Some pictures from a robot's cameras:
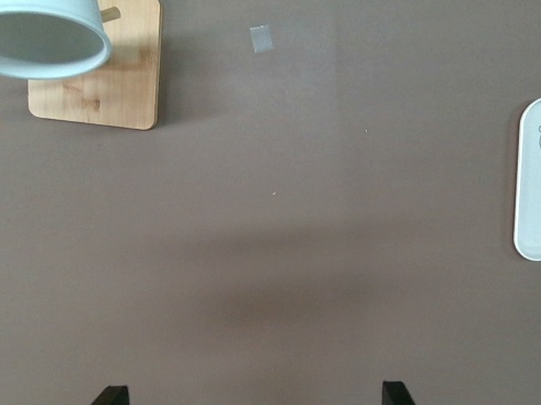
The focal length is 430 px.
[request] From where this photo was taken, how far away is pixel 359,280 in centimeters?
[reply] ~59.0 cm
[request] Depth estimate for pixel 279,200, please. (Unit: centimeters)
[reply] ~57.7 cm
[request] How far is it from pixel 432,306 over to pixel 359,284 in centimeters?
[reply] ~11.1 cm
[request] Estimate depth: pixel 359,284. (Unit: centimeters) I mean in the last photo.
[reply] ~59.1 cm
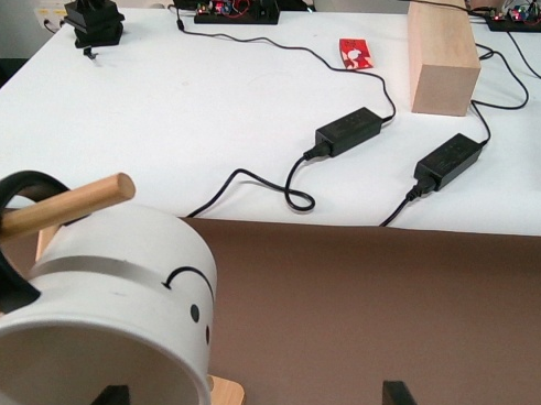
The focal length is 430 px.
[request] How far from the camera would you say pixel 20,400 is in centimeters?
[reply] ~18.9 cm
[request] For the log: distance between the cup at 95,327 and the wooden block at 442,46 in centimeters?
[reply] ~75.8 cm
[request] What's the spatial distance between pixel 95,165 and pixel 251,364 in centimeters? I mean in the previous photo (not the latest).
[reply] ~35.5 cm
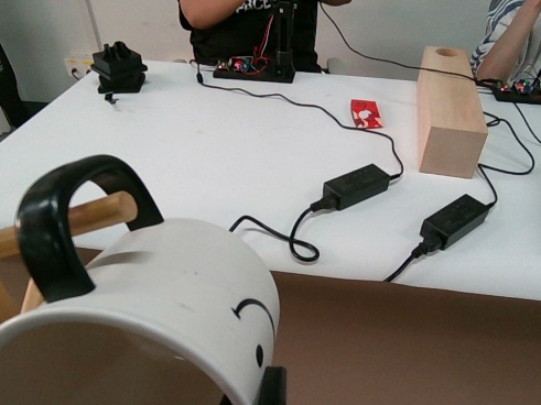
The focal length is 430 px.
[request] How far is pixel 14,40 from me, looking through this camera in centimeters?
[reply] ~213.8 cm
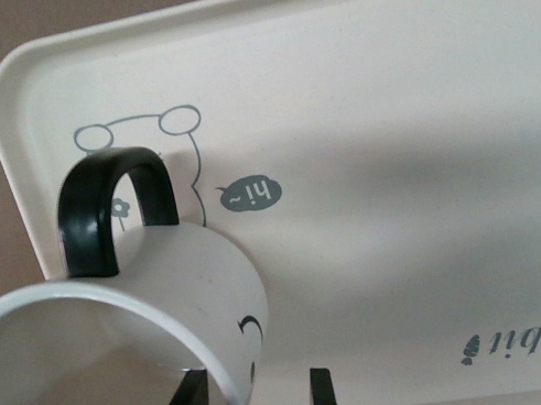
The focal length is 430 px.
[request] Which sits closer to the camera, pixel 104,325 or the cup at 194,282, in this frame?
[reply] The cup at 194,282
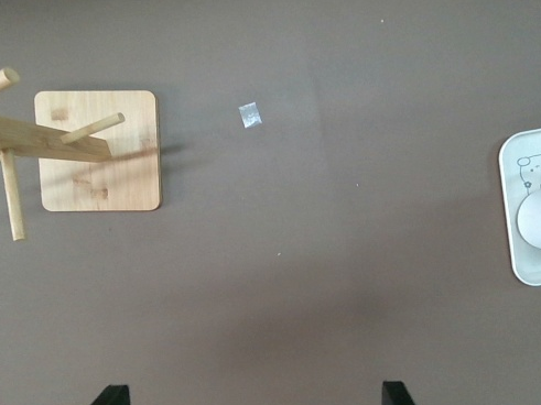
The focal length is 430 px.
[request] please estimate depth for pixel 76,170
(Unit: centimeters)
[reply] ~59.3 cm
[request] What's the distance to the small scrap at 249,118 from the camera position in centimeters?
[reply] ~59.2 cm
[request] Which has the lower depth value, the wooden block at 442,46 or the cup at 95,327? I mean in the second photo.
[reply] The cup
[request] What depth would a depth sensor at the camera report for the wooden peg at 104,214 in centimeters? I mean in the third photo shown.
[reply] ~13.7 cm
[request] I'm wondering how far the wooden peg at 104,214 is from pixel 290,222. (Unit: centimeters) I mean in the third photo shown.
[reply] ~52.3 cm
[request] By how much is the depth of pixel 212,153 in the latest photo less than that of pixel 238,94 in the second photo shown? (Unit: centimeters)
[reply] 22.2 cm
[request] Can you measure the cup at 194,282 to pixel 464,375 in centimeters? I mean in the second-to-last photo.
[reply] ~15.1 cm
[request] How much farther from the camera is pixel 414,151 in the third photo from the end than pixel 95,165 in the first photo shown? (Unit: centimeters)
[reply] 24.0 cm
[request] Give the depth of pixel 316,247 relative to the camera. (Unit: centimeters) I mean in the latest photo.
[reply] ~59.8 cm
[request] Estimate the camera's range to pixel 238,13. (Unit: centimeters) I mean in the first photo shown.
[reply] ~54.4 cm
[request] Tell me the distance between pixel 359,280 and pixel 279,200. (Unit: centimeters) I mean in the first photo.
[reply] ~15.9 cm
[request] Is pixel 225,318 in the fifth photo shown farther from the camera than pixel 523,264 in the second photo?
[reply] Yes
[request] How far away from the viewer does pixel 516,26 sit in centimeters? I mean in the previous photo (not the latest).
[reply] ~17.0 cm
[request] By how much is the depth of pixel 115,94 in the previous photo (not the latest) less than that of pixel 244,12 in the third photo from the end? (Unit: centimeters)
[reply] 114.6 cm
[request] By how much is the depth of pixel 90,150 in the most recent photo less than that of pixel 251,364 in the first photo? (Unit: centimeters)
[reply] 8.5 cm
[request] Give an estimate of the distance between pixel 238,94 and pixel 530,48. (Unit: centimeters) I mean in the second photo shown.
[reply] ~64.0 cm
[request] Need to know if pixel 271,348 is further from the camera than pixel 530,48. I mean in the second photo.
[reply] No
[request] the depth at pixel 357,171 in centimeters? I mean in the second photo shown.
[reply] ~65.8 cm
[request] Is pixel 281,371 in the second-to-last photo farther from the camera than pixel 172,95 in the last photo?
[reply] No
